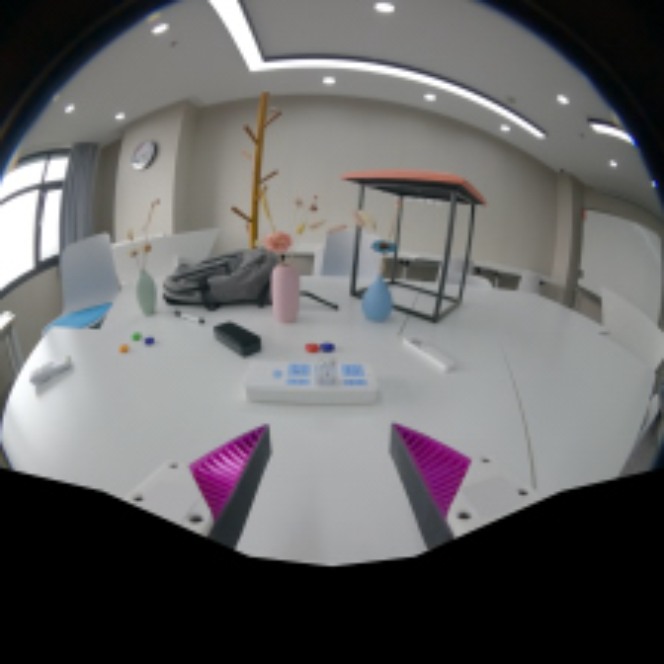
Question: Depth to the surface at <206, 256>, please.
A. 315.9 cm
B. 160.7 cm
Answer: B.

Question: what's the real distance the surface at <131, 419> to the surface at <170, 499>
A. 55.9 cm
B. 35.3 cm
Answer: B.

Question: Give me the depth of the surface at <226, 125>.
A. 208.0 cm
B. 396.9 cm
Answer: A.

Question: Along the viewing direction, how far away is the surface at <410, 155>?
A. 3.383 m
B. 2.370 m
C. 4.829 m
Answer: B.

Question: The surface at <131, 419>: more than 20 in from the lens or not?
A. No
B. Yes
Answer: A.

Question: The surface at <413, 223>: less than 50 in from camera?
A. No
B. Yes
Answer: A.

